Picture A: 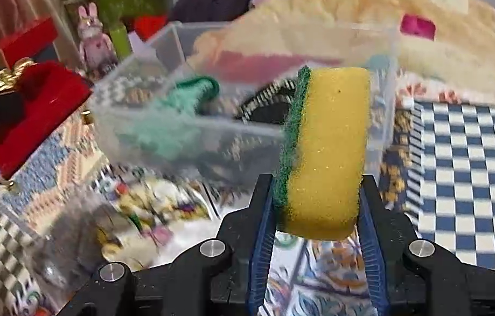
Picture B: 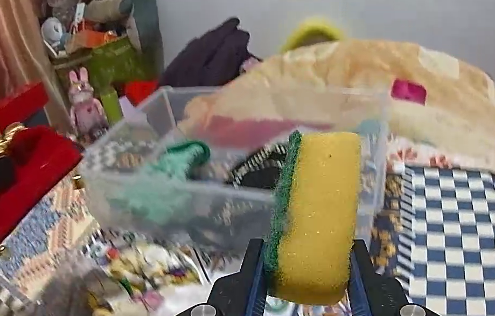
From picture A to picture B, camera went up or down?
up
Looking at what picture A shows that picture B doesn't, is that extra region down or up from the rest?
down
